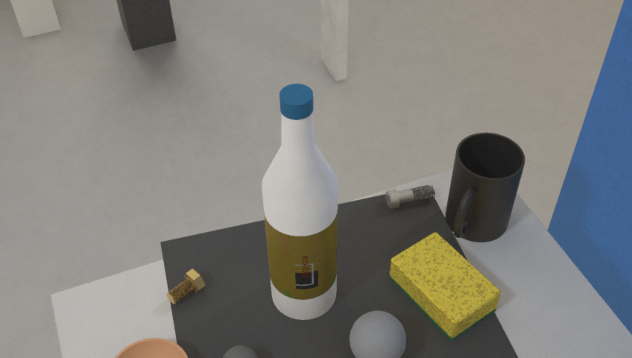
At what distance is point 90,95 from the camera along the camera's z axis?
2.392 m

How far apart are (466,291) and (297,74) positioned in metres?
1.713

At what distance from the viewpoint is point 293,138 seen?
676mm

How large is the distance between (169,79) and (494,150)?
171.4 centimetres

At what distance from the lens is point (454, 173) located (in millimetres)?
886

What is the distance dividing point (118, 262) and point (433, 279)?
126.6 cm

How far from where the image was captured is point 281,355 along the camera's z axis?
32.14 inches

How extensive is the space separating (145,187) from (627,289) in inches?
54.88

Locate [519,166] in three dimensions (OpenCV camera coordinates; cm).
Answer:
(24.1, -1.5, 87.9)

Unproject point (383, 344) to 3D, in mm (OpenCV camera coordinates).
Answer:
(69, 171, 764)

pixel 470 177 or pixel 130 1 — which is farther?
pixel 130 1

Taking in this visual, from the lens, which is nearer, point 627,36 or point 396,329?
point 396,329

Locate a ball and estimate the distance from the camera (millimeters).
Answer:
(378, 336), 765 millimeters

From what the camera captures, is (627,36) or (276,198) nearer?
(276,198)

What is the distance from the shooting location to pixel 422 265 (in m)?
0.852

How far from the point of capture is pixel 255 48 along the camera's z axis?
255.8 centimetres

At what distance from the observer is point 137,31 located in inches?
98.75

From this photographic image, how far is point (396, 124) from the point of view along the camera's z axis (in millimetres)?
2282
